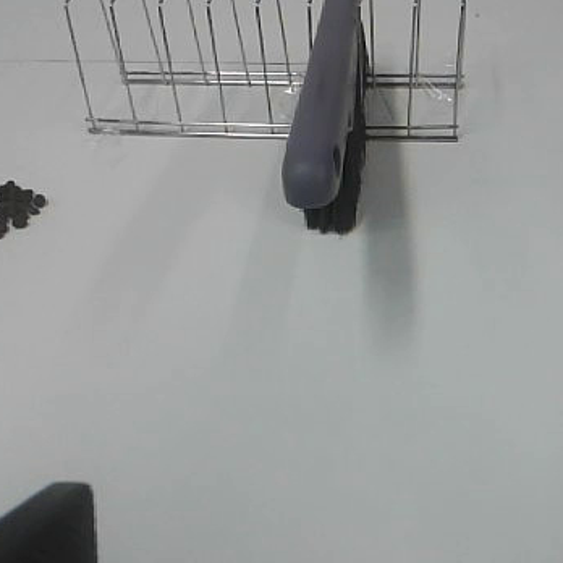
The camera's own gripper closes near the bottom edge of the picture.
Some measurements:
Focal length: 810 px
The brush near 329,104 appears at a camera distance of 45.0 centimetres.
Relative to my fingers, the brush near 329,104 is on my left.
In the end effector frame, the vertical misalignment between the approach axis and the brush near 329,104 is 2.8 centimetres up.
